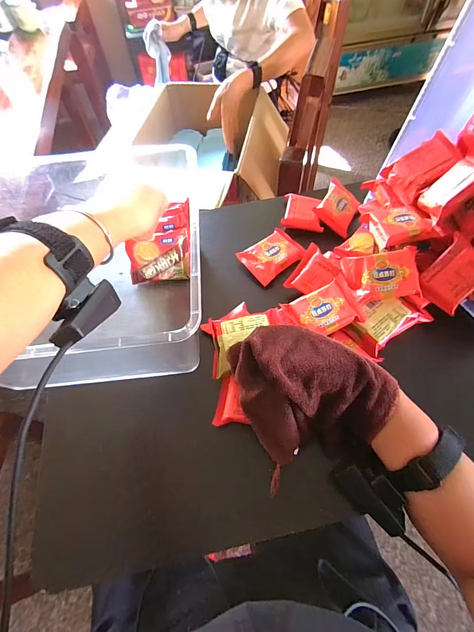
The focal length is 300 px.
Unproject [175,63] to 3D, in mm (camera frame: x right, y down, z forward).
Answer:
(-416, -1703, 2039)

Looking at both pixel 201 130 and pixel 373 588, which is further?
pixel 201 130

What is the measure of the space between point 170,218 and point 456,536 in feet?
1.597

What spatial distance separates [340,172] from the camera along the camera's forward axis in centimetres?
212.9

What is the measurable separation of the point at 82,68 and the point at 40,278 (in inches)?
89.72

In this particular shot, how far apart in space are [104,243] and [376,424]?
1.015 ft

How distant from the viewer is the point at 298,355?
0.921 ft

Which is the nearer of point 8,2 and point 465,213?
point 465,213

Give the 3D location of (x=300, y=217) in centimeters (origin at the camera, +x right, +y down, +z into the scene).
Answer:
(10.9, -16.9, 51.7)

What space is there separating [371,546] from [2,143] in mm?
1336

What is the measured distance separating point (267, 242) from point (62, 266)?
32.6cm

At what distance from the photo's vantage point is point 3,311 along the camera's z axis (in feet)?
0.609

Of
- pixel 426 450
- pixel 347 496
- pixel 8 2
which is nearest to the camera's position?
pixel 426 450

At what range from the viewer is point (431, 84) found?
391mm

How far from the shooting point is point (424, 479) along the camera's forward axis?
27.3 cm

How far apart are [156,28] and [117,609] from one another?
5.446ft

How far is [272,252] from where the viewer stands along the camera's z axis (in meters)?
0.475

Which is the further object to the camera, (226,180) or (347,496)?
(226,180)

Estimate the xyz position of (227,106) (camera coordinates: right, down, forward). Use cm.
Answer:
(-2.7, -59.1, 85.3)

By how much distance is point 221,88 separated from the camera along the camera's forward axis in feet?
2.762

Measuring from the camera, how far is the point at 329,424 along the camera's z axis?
318 mm

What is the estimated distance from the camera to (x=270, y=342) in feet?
0.946

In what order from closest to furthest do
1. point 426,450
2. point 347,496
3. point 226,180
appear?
point 426,450 → point 347,496 → point 226,180
